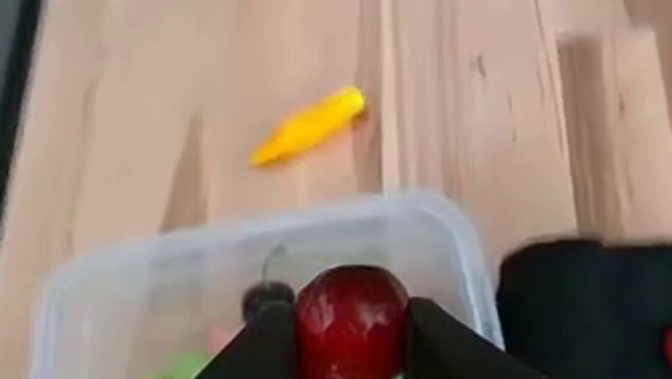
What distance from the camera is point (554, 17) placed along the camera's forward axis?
1.117 ft

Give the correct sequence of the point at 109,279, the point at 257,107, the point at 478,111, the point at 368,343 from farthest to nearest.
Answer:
the point at 257,107, the point at 478,111, the point at 109,279, the point at 368,343

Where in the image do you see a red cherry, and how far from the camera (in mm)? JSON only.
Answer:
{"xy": [350, 331], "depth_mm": 94}

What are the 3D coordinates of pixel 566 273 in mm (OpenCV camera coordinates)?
(90, 33, 260)

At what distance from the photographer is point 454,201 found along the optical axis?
1.036ft

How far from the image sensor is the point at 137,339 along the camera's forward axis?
32.5cm

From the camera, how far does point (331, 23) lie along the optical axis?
371 millimetres

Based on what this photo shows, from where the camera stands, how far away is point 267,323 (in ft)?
0.31

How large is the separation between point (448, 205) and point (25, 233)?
0.26 meters

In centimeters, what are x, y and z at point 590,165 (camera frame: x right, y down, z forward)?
(11.7, -1.1, 30.8)

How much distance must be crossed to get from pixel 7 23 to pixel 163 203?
1.51 m

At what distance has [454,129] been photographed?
1.082 ft

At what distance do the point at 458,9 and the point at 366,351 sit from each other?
0.29 m

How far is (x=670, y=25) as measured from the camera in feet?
1.07

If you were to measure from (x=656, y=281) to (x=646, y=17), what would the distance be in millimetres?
140

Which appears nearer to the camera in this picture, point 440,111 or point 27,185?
point 440,111

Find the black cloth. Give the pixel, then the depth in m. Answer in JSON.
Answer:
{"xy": [592, 347], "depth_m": 0.254}

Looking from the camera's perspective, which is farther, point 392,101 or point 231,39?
point 231,39

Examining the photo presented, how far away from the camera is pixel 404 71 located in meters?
0.35
